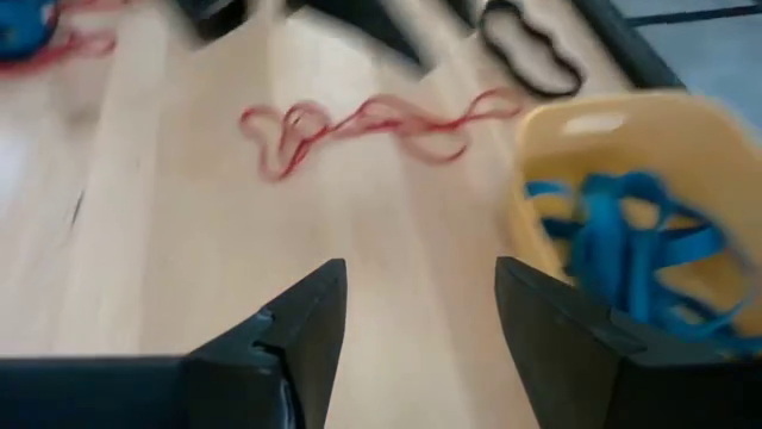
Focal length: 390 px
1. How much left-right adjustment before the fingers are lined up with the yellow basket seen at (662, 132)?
Right 183mm
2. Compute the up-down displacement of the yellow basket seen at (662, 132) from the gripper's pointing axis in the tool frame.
Up 14mm
